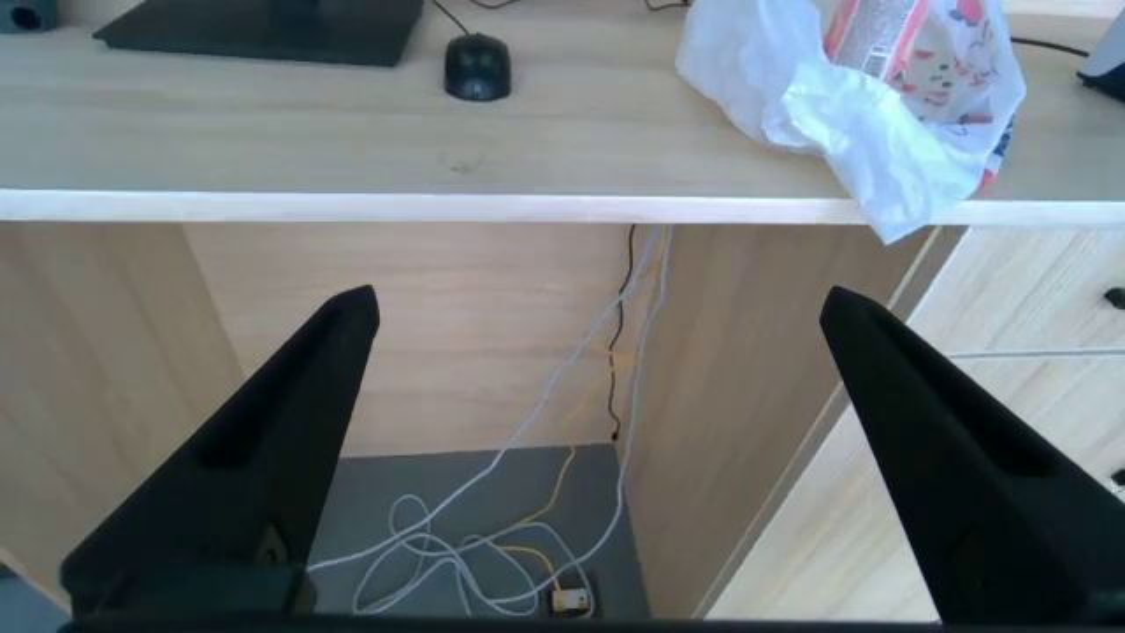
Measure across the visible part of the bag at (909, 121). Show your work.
Real span ≈ 17.8 cm
Edge pixels: (732, 121), (1011, 121)
Span in the image = 1011 - 732 = 279 px
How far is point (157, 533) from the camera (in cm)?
6.9
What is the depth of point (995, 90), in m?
0.39
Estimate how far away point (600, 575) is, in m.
1.03
